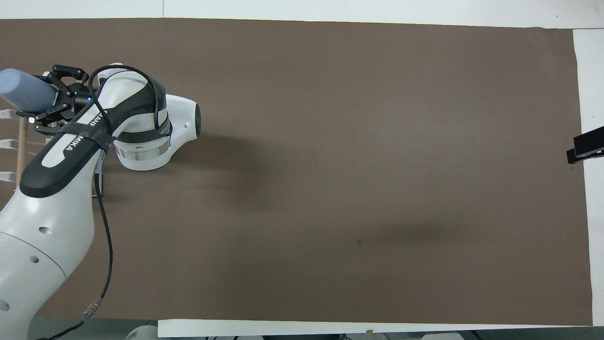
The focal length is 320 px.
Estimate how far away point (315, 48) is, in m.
0.882
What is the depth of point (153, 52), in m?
0.877
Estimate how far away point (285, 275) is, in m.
0.830
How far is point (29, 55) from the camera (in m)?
0.883
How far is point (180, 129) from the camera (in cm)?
61.3
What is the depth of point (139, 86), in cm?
50.3
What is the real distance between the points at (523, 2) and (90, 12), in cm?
120.3
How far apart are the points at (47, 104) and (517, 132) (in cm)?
110.4
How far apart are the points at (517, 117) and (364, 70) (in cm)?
43.4
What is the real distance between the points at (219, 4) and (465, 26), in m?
0.682
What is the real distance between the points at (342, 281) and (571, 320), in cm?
58.8
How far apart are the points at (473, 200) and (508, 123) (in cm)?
23.4
